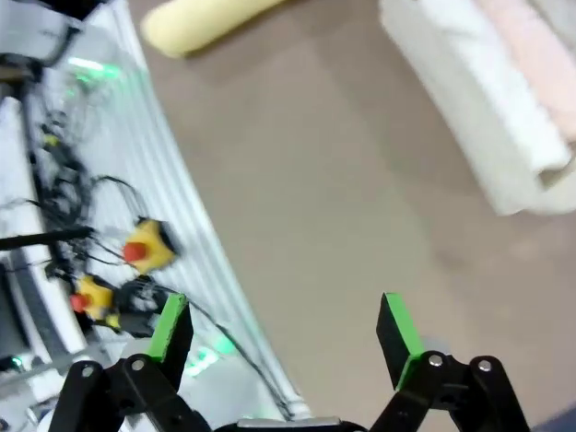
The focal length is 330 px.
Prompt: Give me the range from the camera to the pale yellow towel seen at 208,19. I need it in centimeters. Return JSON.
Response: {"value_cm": 36.1}

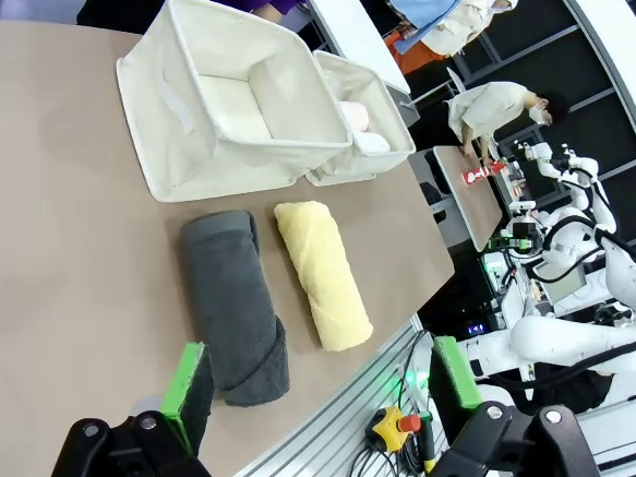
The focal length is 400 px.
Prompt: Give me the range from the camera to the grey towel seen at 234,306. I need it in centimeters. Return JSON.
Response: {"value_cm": 38.8}

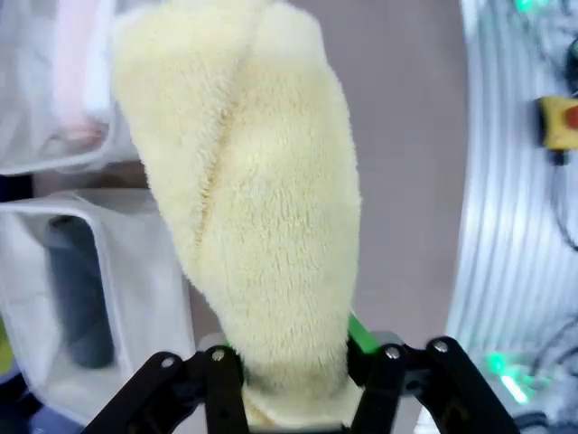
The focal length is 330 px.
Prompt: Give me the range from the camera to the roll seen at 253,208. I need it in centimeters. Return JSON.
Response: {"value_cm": 9.4}

